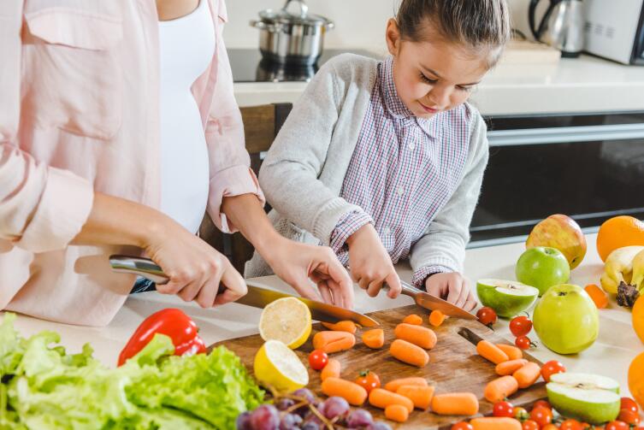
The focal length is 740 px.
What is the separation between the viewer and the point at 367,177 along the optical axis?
1657 mm

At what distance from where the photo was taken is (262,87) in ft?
7.78

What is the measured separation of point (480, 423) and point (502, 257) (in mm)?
682

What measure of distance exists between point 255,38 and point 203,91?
1.67 meters

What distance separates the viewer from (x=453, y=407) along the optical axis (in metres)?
1.05

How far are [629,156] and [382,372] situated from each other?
92.2 inches

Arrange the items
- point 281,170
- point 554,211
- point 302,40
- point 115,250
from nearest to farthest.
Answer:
point 115,250
point 281,170
point 302,40
point 554,211

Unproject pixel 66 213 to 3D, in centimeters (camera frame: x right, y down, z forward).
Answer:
(-34, 0, 99)

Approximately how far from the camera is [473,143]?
1.69 metres

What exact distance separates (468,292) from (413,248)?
282 mm

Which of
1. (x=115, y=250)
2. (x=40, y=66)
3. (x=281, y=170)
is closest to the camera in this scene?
(x=40, y=66)

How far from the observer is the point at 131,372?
0.84 m

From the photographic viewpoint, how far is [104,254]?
1.19m

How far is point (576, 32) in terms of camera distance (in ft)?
10.3

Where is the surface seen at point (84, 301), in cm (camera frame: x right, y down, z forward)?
(-38, 14, 119)

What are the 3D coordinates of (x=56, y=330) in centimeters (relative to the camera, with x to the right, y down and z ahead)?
(-42, 18, 118)

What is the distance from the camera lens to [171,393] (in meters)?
0.83

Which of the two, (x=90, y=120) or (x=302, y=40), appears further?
(x=302, y=40)

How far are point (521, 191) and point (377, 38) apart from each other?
2.94ft

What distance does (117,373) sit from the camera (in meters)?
0.83

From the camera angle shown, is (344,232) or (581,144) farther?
(581,144)

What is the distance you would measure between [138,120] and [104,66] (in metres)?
0.10

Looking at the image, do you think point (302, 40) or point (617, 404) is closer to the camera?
point (617, 404)
